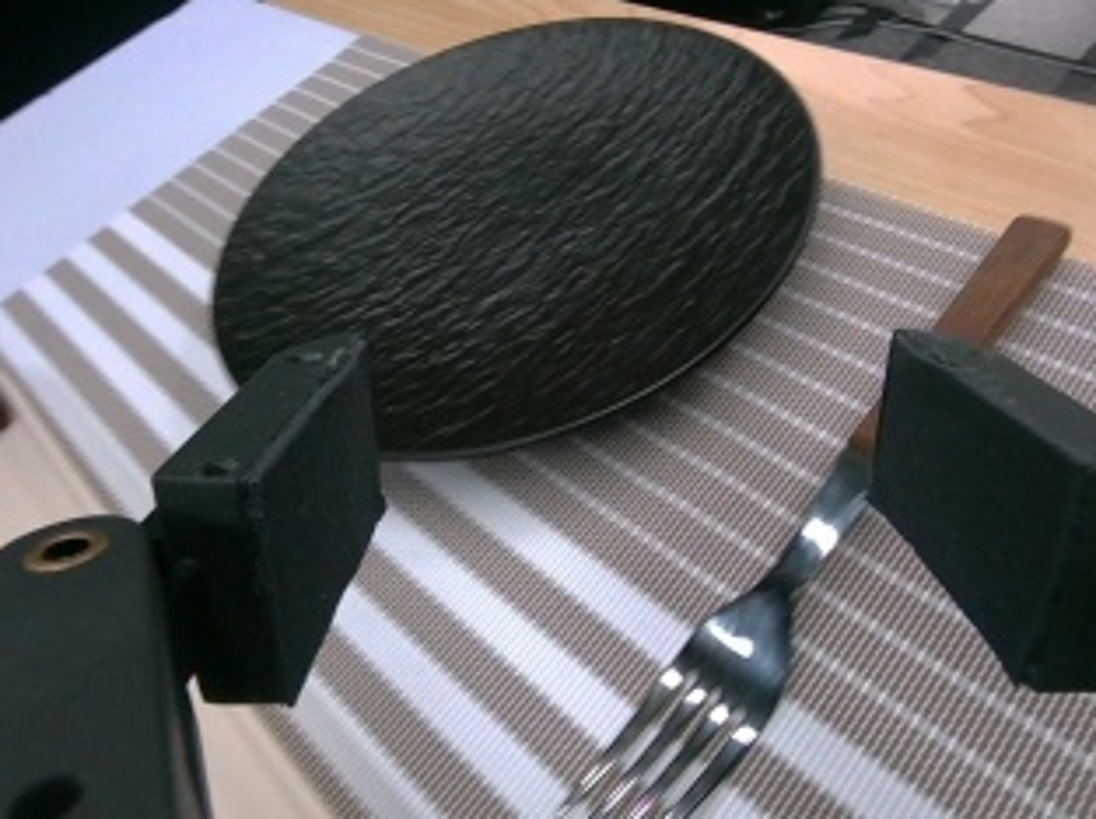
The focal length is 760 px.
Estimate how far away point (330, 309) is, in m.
0.260
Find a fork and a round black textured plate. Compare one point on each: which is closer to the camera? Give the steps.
Fork: pixel (691, 733), depth: about 16.7 cm
Round black textured plate: pixel (530, 215), depth: about 26.8 cm
Depths: 16.7 < 26.8
Answer: fork
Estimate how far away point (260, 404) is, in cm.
8.3
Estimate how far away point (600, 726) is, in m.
0.173
